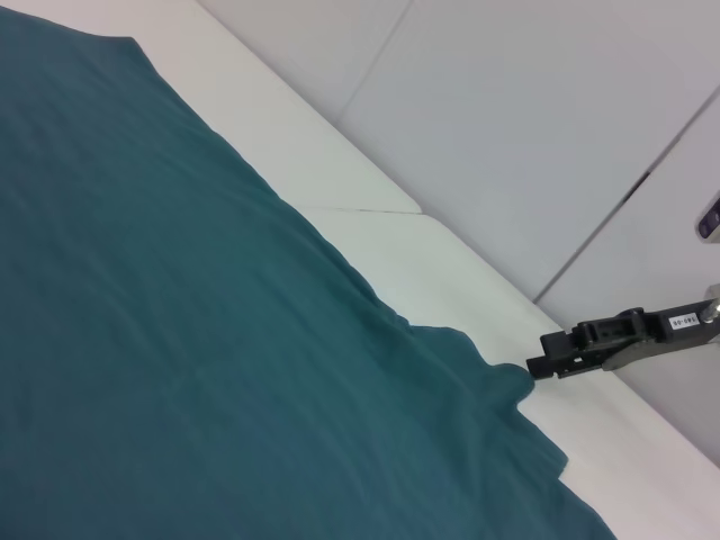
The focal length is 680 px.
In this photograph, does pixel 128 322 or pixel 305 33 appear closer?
pixel 128 322

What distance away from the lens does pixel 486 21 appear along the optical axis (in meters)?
0.867

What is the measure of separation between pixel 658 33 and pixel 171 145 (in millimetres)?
549

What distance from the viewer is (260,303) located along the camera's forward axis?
0.471 m

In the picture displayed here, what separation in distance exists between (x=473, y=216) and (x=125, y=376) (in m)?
0.629

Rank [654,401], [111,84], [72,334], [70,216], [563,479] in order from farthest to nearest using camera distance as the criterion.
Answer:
1. [654,401]
2. [111,84]
3. [563,479]
4. [70,216]
5. [72,334]

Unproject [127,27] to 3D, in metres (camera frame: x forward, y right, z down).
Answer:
(0.792, -0.257, -0.284)

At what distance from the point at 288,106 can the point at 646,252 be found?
0.490m

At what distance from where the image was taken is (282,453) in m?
0.364

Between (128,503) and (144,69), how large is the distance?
524 millimetres

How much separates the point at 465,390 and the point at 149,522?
0.976 ft

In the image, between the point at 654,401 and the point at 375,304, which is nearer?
the point at 375,304

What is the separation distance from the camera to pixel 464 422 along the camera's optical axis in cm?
49.7

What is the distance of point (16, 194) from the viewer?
0.411 m

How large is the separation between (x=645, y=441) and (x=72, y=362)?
22.61 inches

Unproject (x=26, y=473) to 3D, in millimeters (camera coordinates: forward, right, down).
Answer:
(269, -127, 77)

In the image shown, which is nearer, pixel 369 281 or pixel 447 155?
pixel 369 281

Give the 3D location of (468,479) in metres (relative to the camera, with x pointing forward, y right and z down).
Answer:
(0.445, 0.075, 0.132)

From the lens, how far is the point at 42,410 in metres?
0.298

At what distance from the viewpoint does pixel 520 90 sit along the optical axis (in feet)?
2.794

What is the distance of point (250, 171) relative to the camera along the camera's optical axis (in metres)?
0.642

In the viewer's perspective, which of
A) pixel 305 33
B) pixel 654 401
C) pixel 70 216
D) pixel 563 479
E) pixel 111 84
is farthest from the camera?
pixel 305 33

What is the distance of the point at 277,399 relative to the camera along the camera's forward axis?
39.7 centimetres
